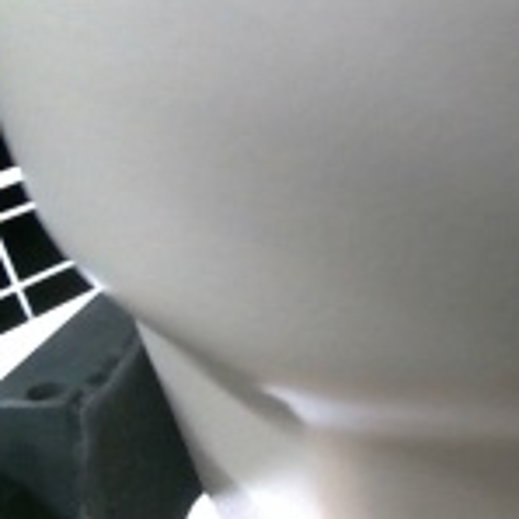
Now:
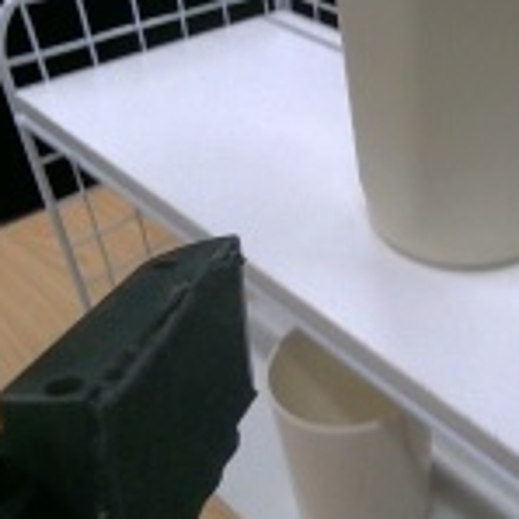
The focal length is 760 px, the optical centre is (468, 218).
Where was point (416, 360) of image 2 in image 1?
out of view
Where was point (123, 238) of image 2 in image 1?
hidden
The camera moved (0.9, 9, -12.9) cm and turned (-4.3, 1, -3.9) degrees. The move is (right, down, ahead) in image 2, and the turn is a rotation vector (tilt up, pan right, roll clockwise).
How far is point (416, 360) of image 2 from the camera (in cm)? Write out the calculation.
In image 1: out of view, so can't triangulate
Depth by eye: about 21.2 cm
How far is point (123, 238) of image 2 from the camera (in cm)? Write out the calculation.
In image 1: hidden, so can't triangulate
Depth by eye: about 59.1 cm
